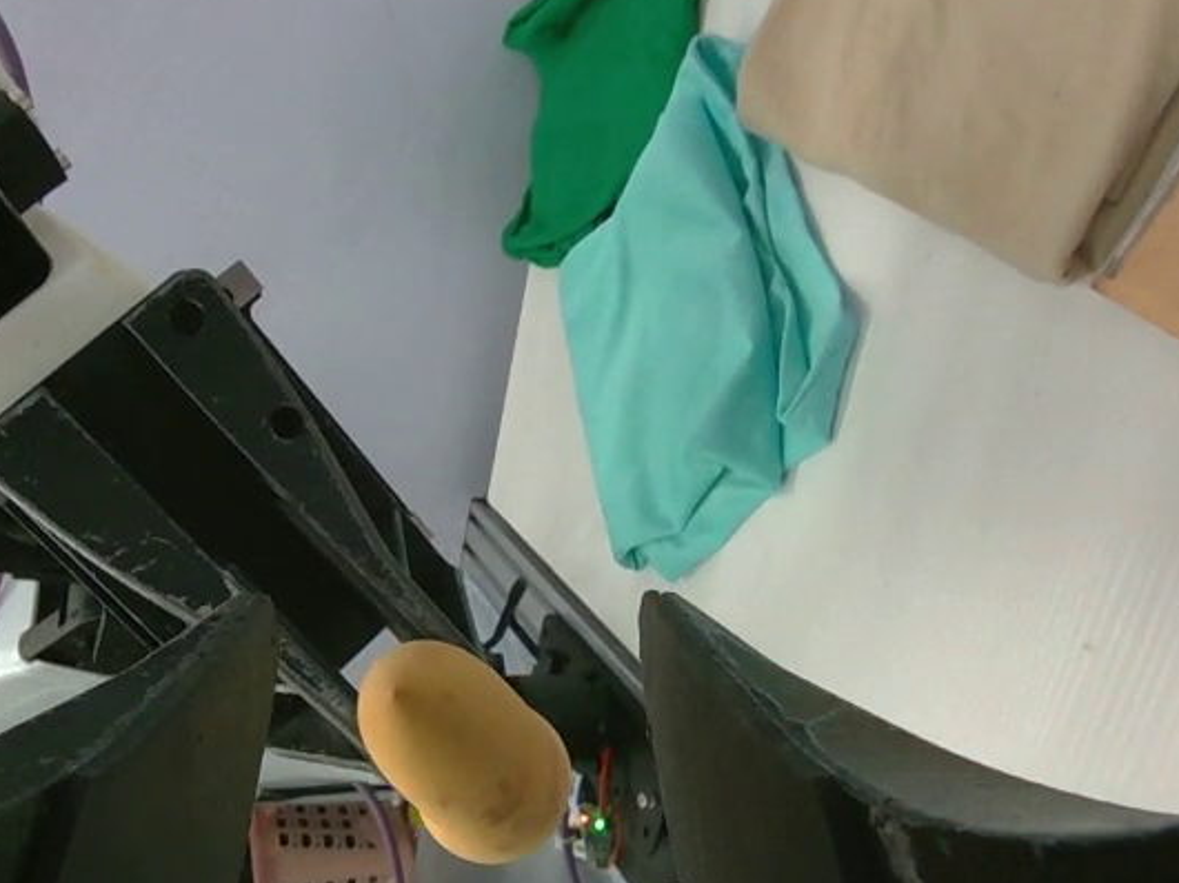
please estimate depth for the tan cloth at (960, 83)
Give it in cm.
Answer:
About 36.1 cm.
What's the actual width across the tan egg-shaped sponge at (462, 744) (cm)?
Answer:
About 2.5 cm.
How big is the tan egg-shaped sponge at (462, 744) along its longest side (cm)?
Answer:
About 4.4 cm.
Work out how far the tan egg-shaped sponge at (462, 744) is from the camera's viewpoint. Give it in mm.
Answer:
About 159 mm.
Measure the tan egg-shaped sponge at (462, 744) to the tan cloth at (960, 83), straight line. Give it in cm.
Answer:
About 34.1 cm.
